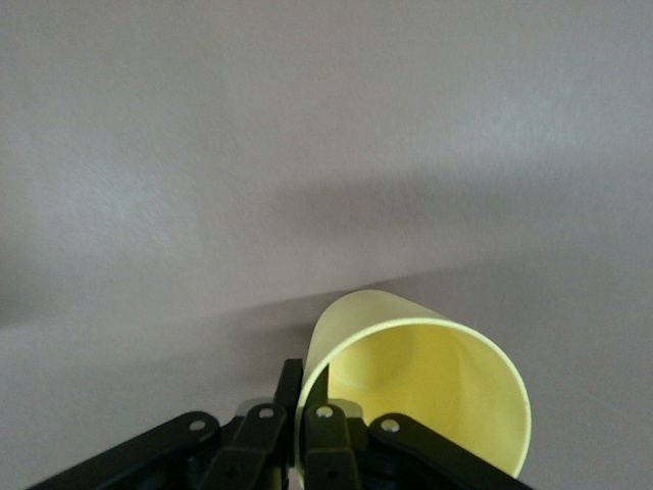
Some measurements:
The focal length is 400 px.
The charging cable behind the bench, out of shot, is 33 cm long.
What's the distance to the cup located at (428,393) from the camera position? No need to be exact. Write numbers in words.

one hundred eighty-six millimetres

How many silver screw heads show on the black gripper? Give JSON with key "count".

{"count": 4}

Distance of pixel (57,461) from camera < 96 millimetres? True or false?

false

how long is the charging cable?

33 cm

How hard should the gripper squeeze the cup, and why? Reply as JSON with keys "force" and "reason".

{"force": "light", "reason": "the wall is thin and could bend or slip"}

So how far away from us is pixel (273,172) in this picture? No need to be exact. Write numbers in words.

two hundred millimetres

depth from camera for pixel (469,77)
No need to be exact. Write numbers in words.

two hundred three millimetres

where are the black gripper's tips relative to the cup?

at its rim, one inside and one outside

